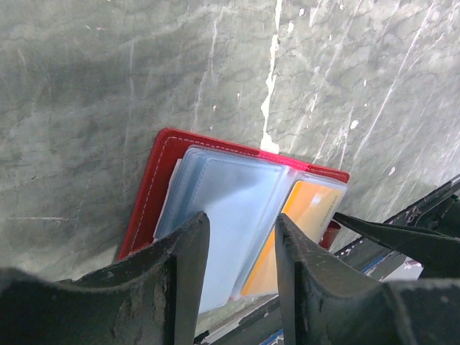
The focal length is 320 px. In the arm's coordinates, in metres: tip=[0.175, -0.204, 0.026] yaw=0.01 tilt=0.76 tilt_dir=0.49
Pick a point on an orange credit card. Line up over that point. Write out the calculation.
Orange credit card: at (313, 199)
Where the gripper would land: (221, 200)
Gap right in the picture: about 0.070 m
Gap up in the picture: about -0.029 m
Picture right, in the arm's axes = (cos(yaw), sin(yaw)) = (cos(0.01), sin(0.01)) = (1.000, 0.010)
Picture up, in the arm's axes = (-sin(yaw), cos(yaw)) = (-0.010, 1.000)
Move = gap right * picture right + gap up * picture up = 0.070 * (1.000, 0.010) + (-0.029) * (-0.010, 1.000) = (0.070, -0.028) m
New position = tip + move = (0.175, -0.204) + (0.070, -0.028) = (0.245, -0.232) m
Length of the move = sqrt(0.070^2 + (-0.028)^2) = 0.075 m
Lined up already (within 0.02 m)? 0.075 >= 0.02, so no
